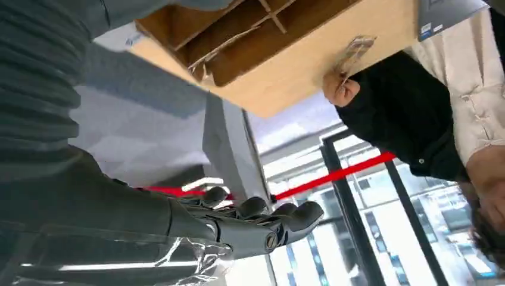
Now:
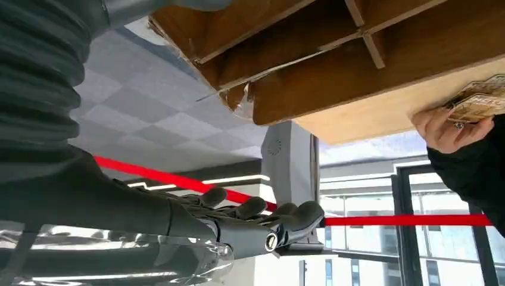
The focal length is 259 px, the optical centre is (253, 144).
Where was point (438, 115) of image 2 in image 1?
[332, 74]
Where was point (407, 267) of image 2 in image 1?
[351, 223]
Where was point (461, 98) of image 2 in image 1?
[343, 59]
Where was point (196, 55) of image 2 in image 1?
[170, 45]
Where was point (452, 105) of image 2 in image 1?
[339, 65]
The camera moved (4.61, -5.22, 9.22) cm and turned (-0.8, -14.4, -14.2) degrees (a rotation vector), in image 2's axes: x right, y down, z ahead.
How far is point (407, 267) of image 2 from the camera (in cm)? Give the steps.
Same point in image 1: (351, 223)
Lens distortion: small
Corrected for the turn = (351, 223) rotated by (0.8, 14.4, 14.2) degrees = (407, 262)
Disparity in y = 262 - 267 = -5 px, too small to triangulate
Depth by eye: about 278.3 cm
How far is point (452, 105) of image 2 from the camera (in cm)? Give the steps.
Same point in image 1: (339, 65)
Lens distortion: small
Corrected for the turn = (339, 65) rotated by (0.8, 14.4, 14.2) degrees = (441, 85)
Disparity in y = 85 - 105 = -20 px
Pixels from centre = 85 - 144 = -59 px
Depth = (focal length * move down - pixels from centre * move ahead) / disparity = (259 * (-5.22) - (-59) * 9.22) / (-20) = (-1351.98 - (-543.98)) / (-20) = -808 / (-20) = 40.4 cm
